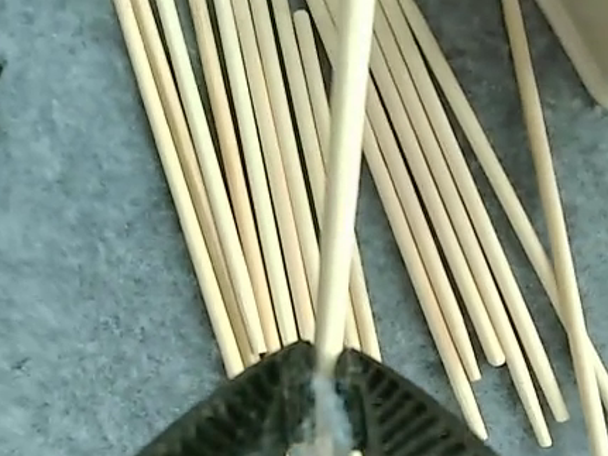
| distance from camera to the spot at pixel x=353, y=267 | 208mm |
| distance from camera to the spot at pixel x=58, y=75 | 222mm |
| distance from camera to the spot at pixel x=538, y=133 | 209mm |
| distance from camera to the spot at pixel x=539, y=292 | 208mm |
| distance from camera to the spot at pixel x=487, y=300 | 204mm |
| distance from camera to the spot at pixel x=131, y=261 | 213mm |
